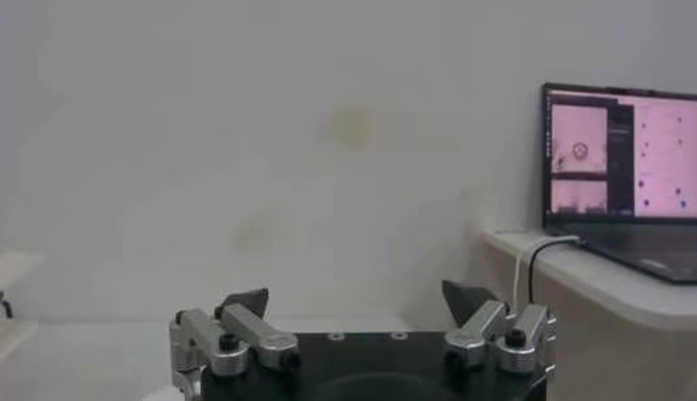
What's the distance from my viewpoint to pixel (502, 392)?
140 mm
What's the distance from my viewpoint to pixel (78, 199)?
639 mm
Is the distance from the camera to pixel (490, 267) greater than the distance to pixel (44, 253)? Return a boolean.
true
